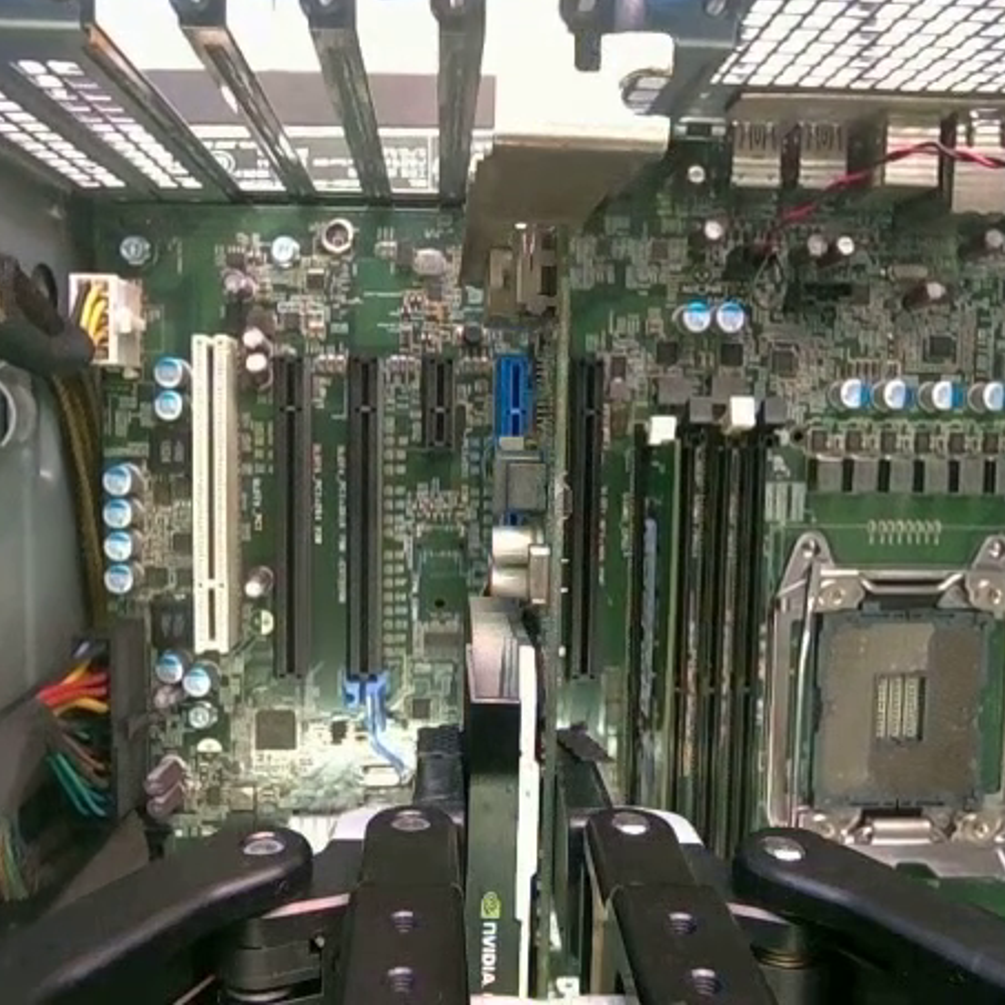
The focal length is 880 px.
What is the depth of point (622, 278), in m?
0.247
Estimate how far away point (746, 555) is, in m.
0.250
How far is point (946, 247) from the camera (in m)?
0.248
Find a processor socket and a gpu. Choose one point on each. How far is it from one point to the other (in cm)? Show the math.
Processor socket: at (897, 706), depth ≈ 25.5 cm
Gpu: at (498, 719), depth ≈ 13.1 cm
Gap in the image plane ≈ 12.6 cm
Depth gap = 25.5 - 13.1 = 12.4 cm
Straight-line distance = √(gap in the image plane² + depth gap²) = √(12.6² + 12.4²) = 17.7 cm
